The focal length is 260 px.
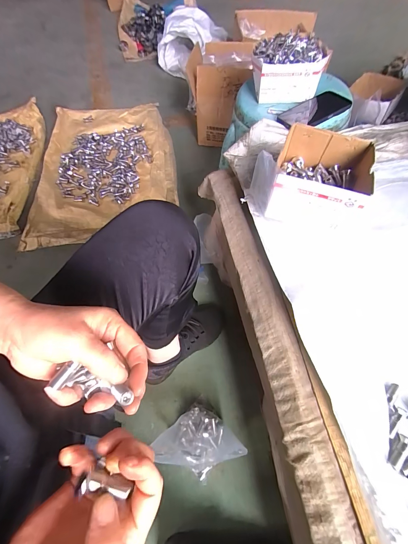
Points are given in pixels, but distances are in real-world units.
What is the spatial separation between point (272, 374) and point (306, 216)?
236 millimetres

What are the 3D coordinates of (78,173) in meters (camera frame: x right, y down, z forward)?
(-0.492, -0.387, 1.040)

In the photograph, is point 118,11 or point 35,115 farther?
point 118,11

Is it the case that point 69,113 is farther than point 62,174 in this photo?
Yes

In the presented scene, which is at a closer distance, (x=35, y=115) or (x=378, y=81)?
(x=378, y=81)

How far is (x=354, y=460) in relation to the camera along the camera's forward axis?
27.1 cm

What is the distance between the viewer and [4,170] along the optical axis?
1.102 metres

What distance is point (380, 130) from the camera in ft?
1.904

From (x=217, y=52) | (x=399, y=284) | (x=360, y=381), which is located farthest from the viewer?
(x=217, y=52)

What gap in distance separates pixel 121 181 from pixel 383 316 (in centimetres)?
93.8

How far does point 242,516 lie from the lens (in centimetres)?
50.6

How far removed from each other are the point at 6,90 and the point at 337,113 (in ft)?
6.076

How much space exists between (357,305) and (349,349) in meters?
0.064

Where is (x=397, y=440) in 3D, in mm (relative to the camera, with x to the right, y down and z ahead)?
(209, 183, 286)

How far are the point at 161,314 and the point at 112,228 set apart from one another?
0.531ft

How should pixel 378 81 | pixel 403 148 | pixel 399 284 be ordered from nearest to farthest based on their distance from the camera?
pixel 399 284, pixel 403 148, pixel 378 81

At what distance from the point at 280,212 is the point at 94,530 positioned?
403mm

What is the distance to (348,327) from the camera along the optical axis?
358 millimetres

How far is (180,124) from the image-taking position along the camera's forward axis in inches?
47.53

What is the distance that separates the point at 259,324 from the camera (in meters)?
0.392

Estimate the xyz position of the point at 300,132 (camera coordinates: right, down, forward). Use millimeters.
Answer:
(158, -229, 433)

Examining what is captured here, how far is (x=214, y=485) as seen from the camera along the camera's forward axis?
53.3 centimetres

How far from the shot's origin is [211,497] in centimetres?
52.4
